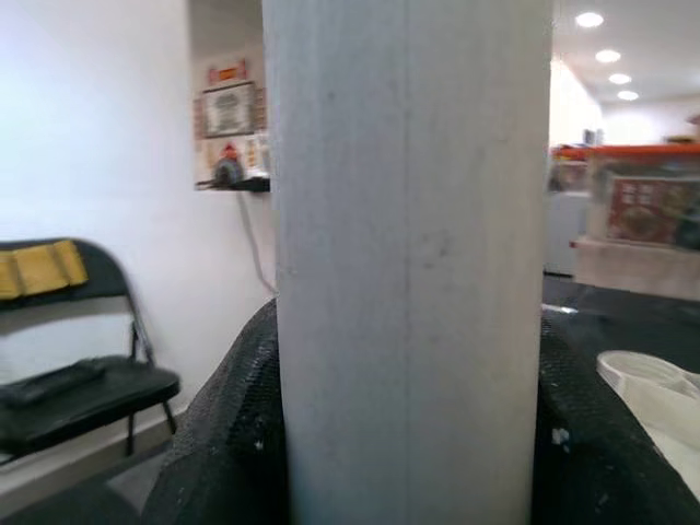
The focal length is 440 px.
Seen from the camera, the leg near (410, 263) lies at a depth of 0.054 m.
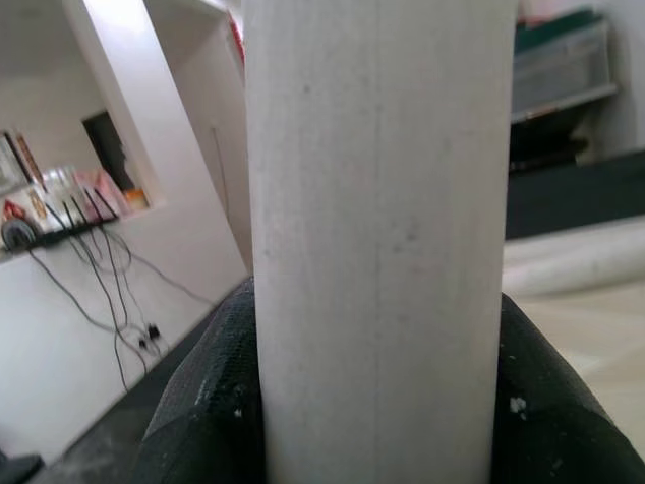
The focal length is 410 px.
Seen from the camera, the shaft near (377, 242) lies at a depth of 0.054 m.
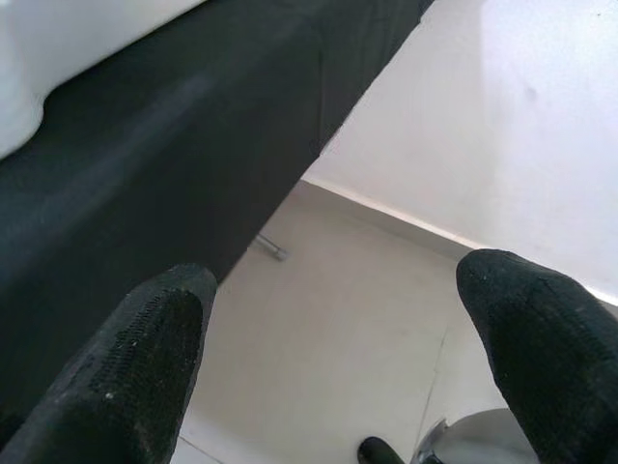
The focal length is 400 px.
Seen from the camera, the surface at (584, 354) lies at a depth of 0.060 m.
